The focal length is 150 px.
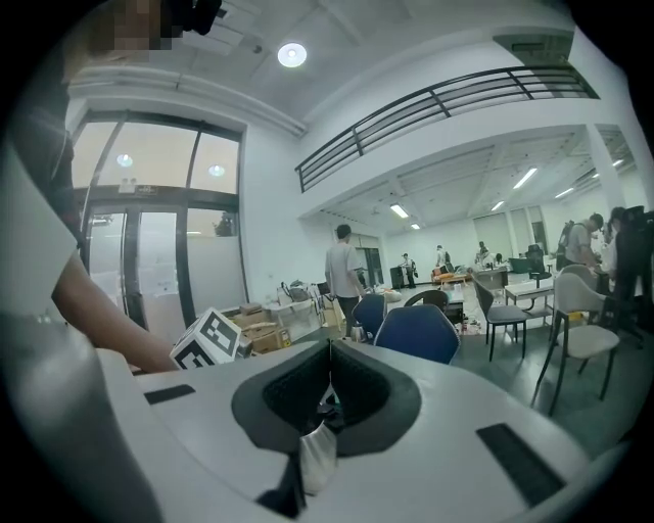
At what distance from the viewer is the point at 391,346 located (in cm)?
80.7

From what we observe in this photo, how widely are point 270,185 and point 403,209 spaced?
3.25 m

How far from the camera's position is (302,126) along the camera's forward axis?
3.42 metres

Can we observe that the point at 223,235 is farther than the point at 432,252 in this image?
No

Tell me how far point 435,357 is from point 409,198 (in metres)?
4.05

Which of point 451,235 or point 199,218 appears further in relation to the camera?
point 451,235

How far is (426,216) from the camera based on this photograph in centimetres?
525.3

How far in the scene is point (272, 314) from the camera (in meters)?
2.44

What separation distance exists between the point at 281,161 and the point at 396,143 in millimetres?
2731

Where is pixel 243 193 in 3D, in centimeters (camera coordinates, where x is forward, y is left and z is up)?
(268.5, 166.2, 137.3)

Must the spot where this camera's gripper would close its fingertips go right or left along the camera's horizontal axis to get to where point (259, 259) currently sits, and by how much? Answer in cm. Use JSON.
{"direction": "left", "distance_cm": 129.3}

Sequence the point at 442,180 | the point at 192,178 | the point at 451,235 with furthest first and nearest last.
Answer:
the point at 451,235, the point at 442,180, the point at 192,178

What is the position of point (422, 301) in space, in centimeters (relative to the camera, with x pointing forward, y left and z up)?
(176.0, -120.5, -49.6)

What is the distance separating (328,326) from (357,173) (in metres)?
3.37

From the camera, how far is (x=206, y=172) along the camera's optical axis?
95.01 inches

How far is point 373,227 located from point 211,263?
19.082 feet

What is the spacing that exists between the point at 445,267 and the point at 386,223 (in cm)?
324.2

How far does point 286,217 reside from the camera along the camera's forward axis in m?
3.35

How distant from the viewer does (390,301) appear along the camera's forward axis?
16.622 ft

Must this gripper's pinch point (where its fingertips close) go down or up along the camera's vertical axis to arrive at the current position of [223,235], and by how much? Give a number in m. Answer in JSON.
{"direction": "up", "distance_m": 0.581}

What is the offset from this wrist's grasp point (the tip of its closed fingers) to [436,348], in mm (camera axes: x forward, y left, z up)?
(574, -605, -420)

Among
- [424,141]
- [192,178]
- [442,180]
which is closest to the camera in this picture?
[424,141]

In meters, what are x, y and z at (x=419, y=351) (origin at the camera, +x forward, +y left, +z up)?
(0.731, -0.519, -0.505)

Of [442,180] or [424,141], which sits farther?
[442,180]

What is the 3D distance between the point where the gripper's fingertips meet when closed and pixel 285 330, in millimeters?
2187

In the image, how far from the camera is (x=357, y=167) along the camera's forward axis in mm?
2507

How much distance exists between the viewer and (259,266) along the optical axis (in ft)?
9.06
